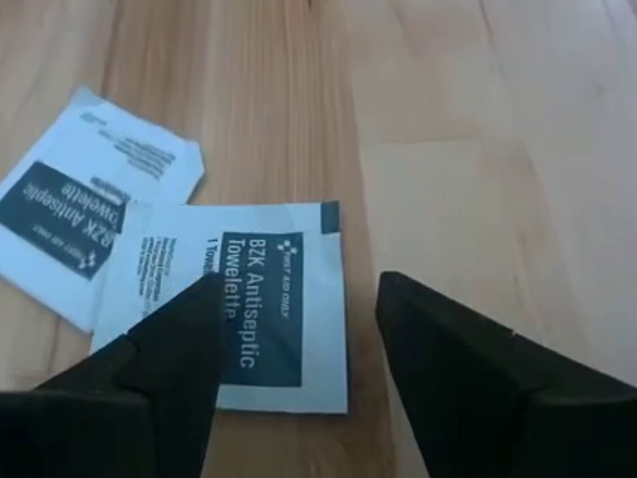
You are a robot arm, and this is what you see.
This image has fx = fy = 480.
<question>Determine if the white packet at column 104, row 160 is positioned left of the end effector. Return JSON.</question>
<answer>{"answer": true}</answer>
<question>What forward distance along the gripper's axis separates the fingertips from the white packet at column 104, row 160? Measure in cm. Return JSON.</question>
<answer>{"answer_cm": 4}</answer>
